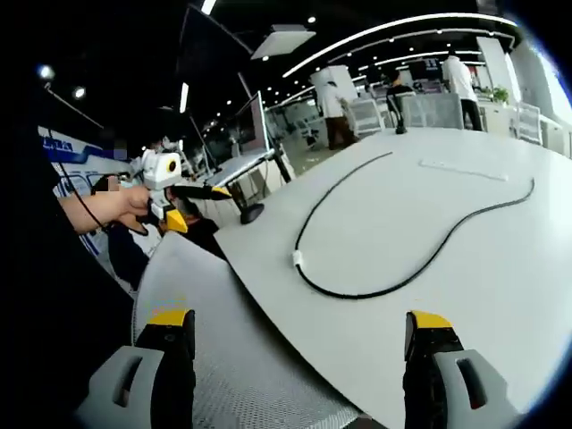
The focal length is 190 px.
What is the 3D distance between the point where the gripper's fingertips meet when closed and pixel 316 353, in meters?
0.12

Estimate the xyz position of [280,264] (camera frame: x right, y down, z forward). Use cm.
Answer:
(-2.7, 8.4, 36.3)

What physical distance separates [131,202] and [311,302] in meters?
0.37

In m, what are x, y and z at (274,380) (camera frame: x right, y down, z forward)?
(-0.022, 0.185, 0.163)

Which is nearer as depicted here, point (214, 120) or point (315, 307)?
point (315, 307)

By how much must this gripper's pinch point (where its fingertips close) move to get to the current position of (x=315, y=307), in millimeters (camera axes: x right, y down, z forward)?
(28, 61, 127)

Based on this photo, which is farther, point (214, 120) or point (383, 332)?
point (214, 120)

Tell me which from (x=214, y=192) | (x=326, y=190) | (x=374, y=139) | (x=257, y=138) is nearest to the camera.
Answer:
(x=214, y=192)

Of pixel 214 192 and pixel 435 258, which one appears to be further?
pixel 214 192

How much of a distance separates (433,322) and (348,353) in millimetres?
146

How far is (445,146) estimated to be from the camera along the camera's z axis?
518mm

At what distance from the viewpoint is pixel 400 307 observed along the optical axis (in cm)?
19.5

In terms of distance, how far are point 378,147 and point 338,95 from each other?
2969 mm

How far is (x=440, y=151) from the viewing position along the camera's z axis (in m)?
0.50

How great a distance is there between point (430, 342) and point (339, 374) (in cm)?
15.3

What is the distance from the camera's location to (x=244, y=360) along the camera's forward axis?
0.591ft

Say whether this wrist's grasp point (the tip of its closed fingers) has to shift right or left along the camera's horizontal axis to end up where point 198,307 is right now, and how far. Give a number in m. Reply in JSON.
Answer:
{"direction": "left", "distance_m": 0.156}

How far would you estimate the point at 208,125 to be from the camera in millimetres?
3968

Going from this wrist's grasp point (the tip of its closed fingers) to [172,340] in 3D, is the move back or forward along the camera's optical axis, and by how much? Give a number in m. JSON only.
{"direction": "back", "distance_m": 0.064}

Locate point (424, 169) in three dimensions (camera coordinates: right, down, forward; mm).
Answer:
(382, -153, 441)

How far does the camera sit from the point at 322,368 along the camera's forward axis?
170mm

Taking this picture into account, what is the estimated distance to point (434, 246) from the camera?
0.24 m

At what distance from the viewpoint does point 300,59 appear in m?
3.44

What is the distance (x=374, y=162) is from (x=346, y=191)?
22.4 centimetres

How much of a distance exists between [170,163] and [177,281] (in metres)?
0.21

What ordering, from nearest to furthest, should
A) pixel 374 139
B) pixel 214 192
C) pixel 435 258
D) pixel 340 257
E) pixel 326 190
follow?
pixel 435 258 < pixel 340 257 < pixel 214 192 < pixel 326 190 < pixel 374 139

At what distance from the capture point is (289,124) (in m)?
4.80
